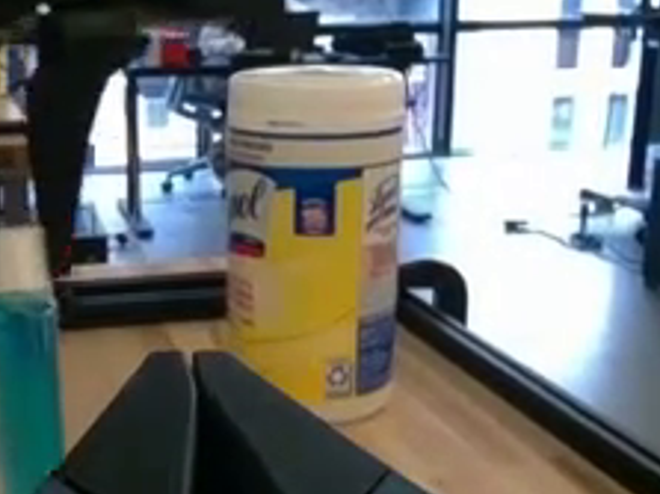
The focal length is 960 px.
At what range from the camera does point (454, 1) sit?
5077mm

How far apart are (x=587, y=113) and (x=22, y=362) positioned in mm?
5358

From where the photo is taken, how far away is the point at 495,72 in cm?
521.1

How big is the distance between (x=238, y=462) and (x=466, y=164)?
521.6cm

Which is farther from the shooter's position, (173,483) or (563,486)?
(563,486)

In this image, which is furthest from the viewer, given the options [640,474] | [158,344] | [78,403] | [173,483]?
[158,344]

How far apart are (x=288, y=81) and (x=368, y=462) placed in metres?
0.500

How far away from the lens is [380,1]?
16.360 feet

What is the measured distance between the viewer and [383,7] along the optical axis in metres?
5.000

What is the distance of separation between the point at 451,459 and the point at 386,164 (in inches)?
6.76

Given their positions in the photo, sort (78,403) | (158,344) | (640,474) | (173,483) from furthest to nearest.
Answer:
1. (158,344)
2. (78,403)
3. (640,474)
4. (173,483)

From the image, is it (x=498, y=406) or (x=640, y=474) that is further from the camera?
(x=498, y=406)

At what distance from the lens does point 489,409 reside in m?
0.639

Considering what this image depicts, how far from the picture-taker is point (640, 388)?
9.363 feet

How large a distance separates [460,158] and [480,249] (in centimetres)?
120.1

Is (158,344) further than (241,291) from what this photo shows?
Yes

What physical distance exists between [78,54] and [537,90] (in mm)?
5202

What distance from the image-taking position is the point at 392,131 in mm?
583

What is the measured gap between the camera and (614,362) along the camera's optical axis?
119.48 inches

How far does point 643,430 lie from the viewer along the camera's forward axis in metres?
2.600

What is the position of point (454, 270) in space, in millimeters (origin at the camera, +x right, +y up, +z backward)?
(96, -19, -831)

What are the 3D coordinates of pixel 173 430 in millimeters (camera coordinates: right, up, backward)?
(-14, -16, -83)

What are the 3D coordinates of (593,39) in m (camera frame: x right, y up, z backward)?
(1.295, 1.057, -5.293)
